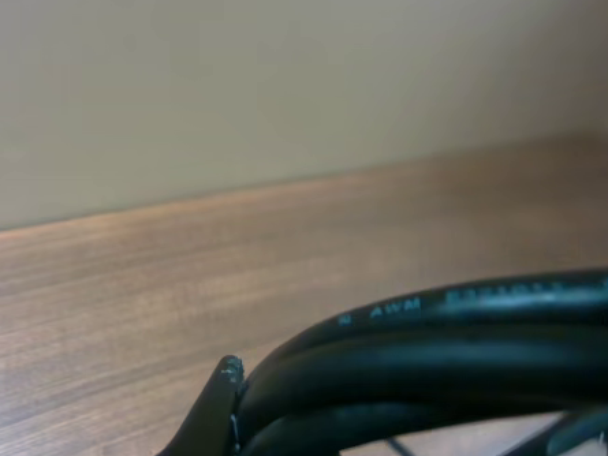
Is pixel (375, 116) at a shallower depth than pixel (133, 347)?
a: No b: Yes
a
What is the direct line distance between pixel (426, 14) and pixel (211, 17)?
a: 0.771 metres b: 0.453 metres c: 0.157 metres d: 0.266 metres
d
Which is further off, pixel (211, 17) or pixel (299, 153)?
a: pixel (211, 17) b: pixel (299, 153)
b
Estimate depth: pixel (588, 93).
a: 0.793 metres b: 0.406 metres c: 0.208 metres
a
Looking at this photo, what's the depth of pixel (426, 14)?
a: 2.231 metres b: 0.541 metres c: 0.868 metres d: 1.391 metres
b
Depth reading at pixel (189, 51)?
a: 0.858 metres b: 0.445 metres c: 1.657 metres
b
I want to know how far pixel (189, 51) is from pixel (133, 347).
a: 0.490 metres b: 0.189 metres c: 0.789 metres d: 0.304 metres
d
